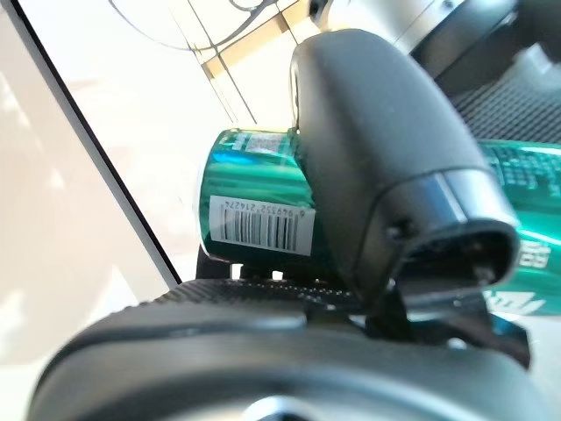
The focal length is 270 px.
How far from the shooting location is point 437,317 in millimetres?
52

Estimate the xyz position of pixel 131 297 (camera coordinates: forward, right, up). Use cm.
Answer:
(26.6, -14.5, -9.0)

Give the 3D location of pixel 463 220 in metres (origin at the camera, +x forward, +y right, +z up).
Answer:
(0.044, 0.031, -0.002)

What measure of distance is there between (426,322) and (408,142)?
35 mm

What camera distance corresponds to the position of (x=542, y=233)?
0.069 meters

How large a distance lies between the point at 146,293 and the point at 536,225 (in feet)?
0.942

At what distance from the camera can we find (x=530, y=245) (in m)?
0.069

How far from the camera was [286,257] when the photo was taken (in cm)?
8.4

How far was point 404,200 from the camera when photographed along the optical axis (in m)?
0.046

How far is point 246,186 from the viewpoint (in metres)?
0.082

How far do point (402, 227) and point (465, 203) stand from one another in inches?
0.42

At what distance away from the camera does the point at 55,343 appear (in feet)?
0.915

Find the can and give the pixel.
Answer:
(254,202)

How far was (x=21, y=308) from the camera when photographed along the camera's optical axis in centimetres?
27.6
